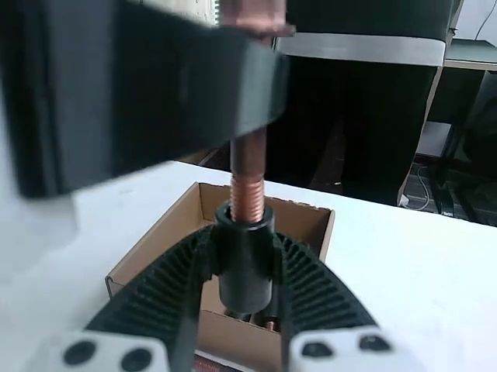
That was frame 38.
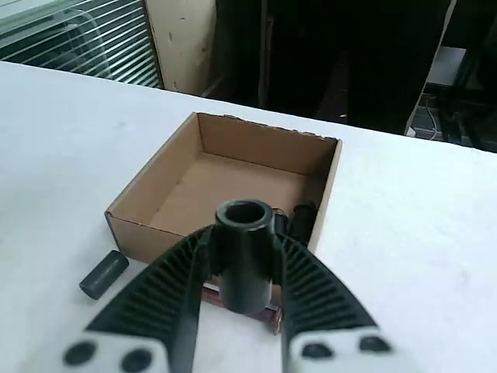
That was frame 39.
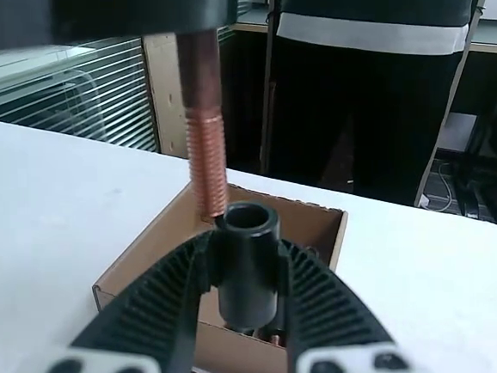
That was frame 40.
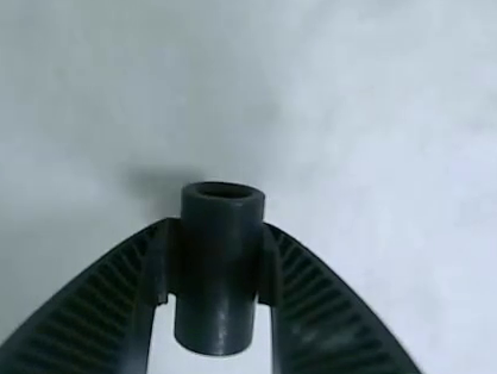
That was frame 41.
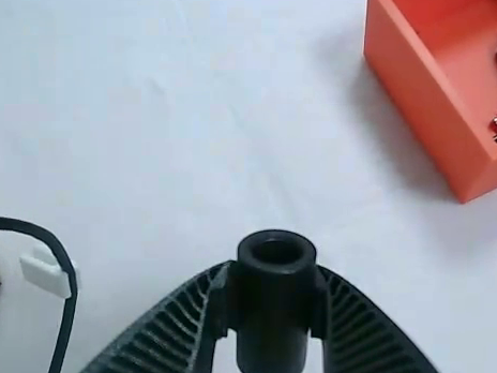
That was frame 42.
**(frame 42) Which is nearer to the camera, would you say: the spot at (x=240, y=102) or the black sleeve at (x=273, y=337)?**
The black sleeve at (x=273, y=337)

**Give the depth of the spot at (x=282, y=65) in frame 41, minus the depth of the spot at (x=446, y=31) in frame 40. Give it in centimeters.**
-59.9cm

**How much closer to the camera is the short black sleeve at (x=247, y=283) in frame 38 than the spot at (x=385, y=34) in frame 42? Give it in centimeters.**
10.2cm

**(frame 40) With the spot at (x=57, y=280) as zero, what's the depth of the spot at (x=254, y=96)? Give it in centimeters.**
~149.2cm

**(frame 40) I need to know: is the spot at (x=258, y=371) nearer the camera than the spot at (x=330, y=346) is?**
No

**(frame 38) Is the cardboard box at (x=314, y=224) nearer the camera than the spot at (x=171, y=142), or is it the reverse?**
The spot at (x=171, y=142)

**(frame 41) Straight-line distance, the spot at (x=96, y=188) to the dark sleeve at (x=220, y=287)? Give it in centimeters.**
~4.1cm

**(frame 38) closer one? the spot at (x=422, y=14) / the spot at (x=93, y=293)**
The spot at (x=93, y=293)

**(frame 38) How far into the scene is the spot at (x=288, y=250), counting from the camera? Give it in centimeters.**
~11.9cm

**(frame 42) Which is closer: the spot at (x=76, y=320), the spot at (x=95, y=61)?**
The spot at (x=76, y=320)

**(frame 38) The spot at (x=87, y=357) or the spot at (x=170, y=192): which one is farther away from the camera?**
The spot at (x=170, y=192)

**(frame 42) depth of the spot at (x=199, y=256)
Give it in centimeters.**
~24.0cm

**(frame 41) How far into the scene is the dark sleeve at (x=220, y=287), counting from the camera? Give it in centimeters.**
~12.2cm

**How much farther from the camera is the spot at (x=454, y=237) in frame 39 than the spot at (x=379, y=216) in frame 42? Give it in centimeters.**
8.1cm

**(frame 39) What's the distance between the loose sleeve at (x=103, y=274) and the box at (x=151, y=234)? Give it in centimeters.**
~4.6cm

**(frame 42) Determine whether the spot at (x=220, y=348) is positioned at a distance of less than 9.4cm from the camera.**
No

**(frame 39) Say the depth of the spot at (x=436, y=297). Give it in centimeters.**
~26.6cm

